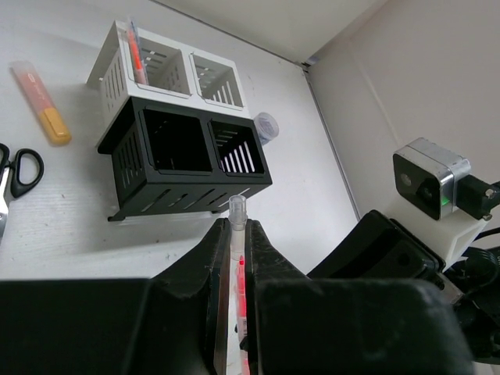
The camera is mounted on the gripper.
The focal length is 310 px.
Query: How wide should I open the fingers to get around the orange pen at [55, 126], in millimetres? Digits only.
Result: 24
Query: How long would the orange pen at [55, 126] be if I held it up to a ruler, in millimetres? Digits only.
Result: 124
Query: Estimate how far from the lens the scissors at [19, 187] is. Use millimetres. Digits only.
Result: 339
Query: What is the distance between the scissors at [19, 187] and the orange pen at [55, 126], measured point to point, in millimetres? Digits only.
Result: 88
